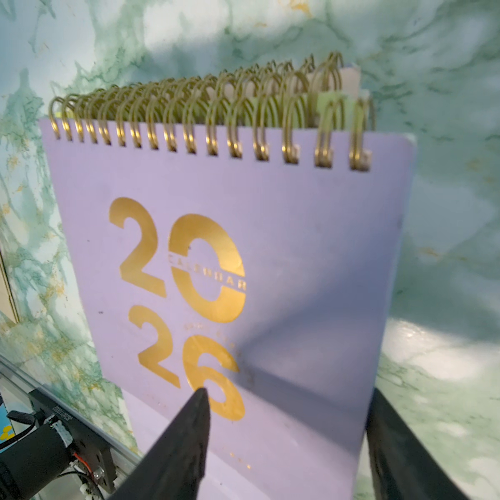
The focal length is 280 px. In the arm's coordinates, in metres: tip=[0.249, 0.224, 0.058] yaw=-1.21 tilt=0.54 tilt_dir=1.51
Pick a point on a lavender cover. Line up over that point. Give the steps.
Lavender cover: pixel (252, 243)
Spot straight below the gripper: (280, 404)
Gap right in the picture: about -0.005 m
Gap up in the picture: about 0.053 m
Picture right, in the arm's axes = (cos(yaw), sin(yaw)) = (cos(-1.21), sin(-1.21)) = (0.353, -0.936)
Picture up, in the arm's axes = (-sin(yaw), cos(yaw)) = (0.936, 0.353)
Move = gap right * picture right + gap up * picture up = -0.005 * (0.353, -0.936) + 0.053 * (0.936, 0.353) = (0.048, 0.023) m
Target = tip + move = (0.249, 0.224) + (0.048, 0.023) = (0.297, 0.247) m
Length of the move = sqrt(0.048^2 + 0.023^2) = 0.053 m
Lined up already (within 0.02 m)? 0.053 >= 0.02, so no
